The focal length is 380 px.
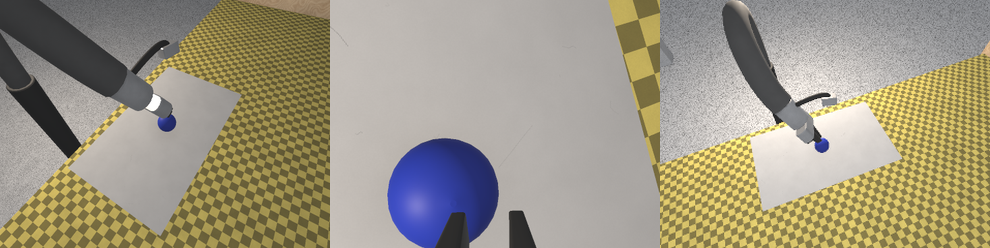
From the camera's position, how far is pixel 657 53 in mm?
244

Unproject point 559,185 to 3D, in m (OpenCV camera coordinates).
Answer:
(0.038, 0.036, 0.224)

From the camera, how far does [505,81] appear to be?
8.48 inches

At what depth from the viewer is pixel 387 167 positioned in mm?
198

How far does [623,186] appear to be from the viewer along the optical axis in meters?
0.236

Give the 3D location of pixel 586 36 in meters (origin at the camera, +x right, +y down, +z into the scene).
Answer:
(0.057, -0.054, 0.229)

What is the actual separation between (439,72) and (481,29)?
0.035 m

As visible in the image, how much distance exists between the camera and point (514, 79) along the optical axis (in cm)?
21.7

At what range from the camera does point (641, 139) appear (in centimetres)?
24.0

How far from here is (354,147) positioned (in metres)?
0.194

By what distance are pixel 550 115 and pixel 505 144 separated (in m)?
0.033

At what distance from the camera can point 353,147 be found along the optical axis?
0.194m

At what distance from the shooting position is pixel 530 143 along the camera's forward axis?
0.720ft

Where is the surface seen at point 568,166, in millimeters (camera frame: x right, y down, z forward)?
(44, 25, 226)
